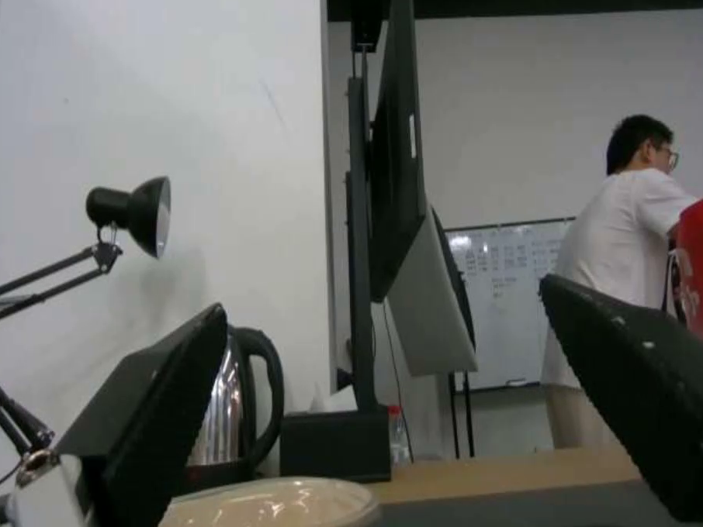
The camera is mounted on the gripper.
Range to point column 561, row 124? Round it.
3.3 metres
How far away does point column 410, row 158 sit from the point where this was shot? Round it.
0.9 metres
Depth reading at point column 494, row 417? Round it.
2.7 metres
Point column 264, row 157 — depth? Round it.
0.9 metres
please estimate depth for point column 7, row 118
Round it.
0.9 metres
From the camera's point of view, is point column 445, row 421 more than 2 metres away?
yes
